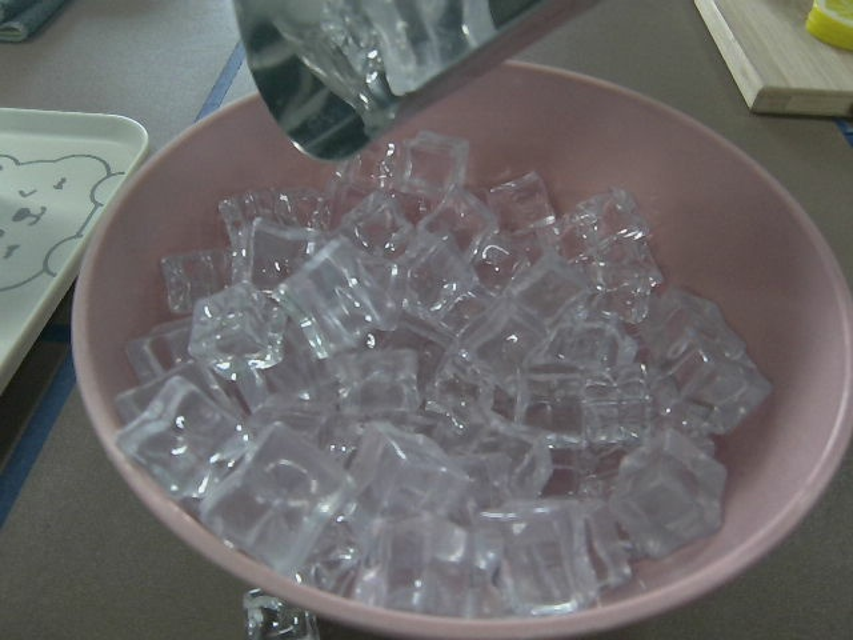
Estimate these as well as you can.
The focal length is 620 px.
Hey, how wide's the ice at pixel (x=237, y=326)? 1.1 in.
